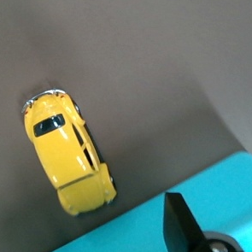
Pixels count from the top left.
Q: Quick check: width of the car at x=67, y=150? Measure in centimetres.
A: 4.6 cm
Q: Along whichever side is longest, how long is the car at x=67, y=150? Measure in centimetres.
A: 10.7 cm
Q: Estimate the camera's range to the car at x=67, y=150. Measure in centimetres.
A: 26.0 cm
